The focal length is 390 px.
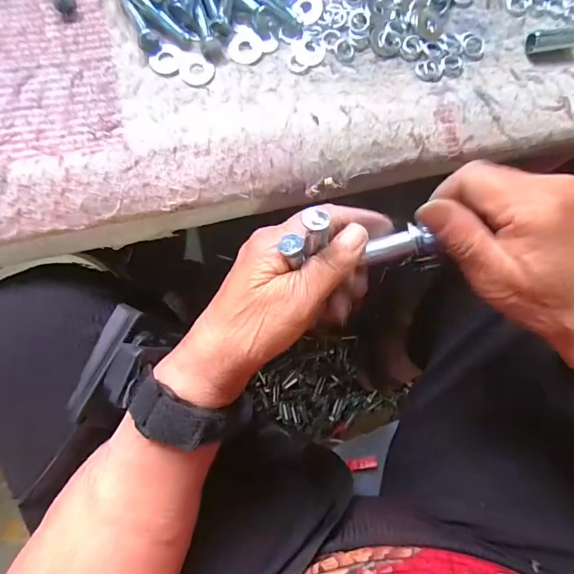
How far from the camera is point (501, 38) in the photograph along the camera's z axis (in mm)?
271

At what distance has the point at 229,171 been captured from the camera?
0.777ft

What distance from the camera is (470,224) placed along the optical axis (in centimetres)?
18.5

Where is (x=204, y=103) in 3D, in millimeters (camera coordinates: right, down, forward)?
(-52, -116, 245)

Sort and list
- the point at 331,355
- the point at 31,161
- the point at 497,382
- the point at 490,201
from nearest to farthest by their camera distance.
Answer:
the point at 490,201, the point at 31,161, the point at 497,382, the point at 331,355

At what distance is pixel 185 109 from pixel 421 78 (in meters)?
0.159

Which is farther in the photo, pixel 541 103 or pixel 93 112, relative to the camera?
pixel 541 103

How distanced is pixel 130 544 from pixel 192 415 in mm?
77

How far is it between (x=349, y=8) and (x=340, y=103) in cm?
7.1

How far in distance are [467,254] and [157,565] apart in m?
0.232

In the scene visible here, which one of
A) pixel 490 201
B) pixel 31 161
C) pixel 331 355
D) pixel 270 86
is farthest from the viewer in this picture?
pixel 331 355

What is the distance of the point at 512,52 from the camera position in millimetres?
270

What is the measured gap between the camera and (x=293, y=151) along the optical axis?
240mm

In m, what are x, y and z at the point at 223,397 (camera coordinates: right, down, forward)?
(-0.034, 0.060, 0.209)

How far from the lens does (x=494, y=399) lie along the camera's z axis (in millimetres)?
339

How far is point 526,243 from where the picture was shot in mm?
180

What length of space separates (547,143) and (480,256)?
14.1cm

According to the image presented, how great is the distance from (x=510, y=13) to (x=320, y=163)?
0.182 m

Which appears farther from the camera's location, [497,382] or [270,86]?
[497,382]

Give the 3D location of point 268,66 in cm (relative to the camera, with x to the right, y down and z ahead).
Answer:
(-1.2, -14.4, 25.3)

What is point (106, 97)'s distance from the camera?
0.788ft

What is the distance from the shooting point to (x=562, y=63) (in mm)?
270

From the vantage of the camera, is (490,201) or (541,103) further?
(541,103)
